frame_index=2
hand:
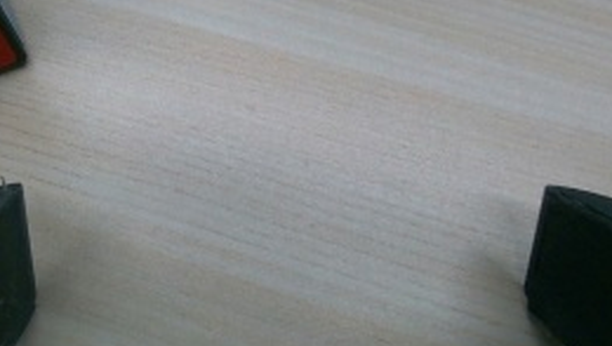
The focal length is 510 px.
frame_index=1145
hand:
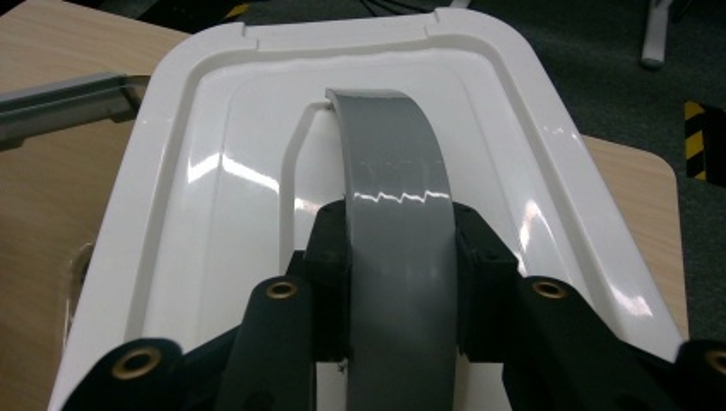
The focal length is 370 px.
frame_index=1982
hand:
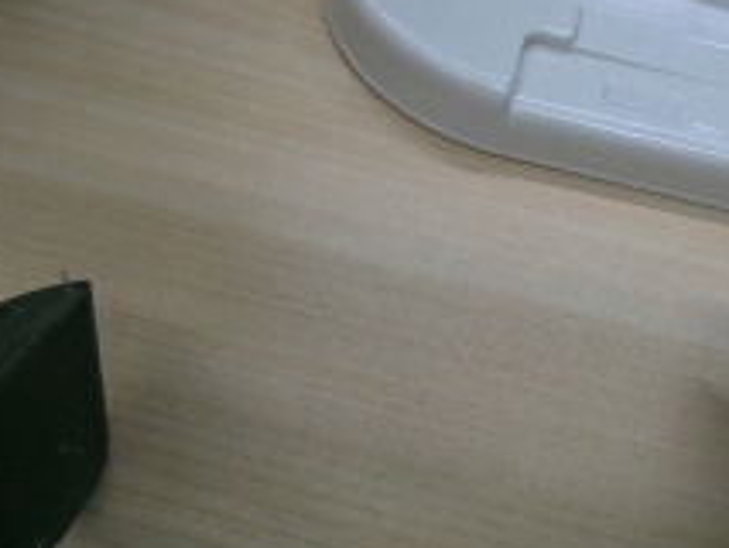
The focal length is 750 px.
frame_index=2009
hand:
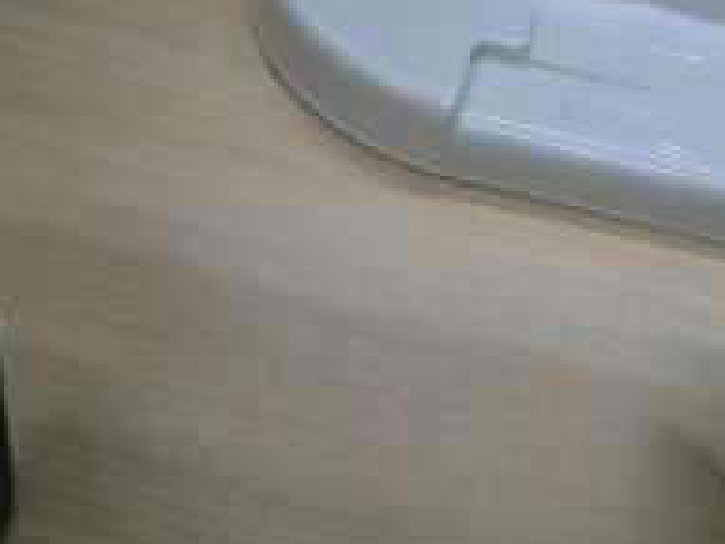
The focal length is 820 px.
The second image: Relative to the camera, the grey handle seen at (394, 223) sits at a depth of 9.2 centimeters.
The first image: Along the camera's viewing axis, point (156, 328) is 9.2 centimeters out.
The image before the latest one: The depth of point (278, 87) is 12.7 centimeters.
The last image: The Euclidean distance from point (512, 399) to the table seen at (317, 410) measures 2.5 centimeters.
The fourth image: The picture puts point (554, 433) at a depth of 10.4 centimeters.
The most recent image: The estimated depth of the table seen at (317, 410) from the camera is 10.3 centimeters.
